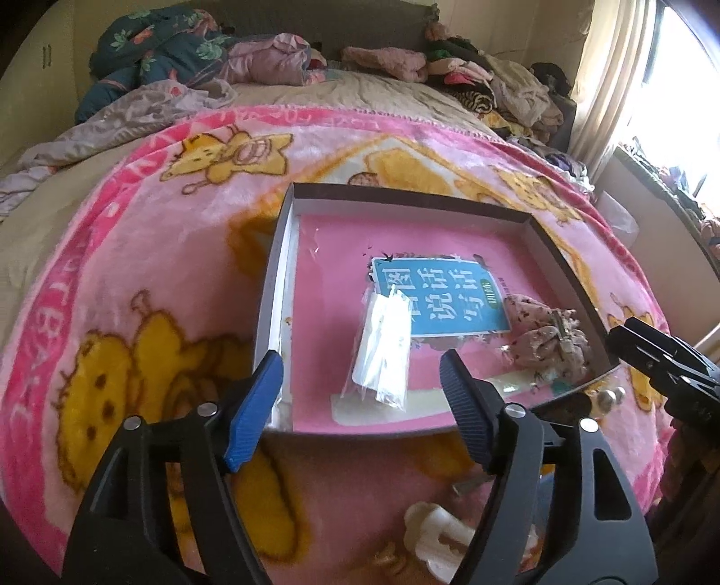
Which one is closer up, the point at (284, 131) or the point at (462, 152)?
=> the point at (284, 131)
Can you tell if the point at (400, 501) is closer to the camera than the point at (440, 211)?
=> yes
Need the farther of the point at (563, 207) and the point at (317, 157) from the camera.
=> the point at (563, 207)
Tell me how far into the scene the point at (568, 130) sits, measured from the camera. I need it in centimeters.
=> 117.9 centimeters
